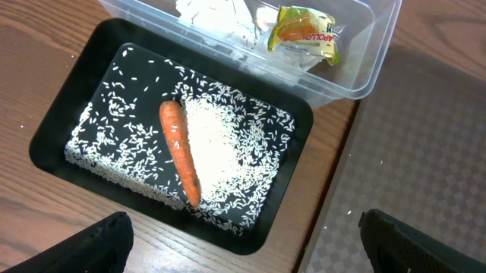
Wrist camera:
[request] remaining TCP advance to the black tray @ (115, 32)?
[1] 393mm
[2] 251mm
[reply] [2] 251mm
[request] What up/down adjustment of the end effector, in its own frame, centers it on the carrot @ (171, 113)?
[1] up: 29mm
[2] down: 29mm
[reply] [2] down: 29mm
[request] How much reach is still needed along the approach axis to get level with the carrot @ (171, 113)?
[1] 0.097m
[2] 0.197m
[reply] [2] 0.197m
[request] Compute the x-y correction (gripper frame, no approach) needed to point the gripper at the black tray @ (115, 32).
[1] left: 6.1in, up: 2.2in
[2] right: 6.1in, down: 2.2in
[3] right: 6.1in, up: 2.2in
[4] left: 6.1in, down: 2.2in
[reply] [1] left: 6.1in, up: 2.2in
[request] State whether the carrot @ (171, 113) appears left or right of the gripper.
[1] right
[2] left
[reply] [2] left
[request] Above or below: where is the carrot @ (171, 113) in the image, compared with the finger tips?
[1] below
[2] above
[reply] [2] above
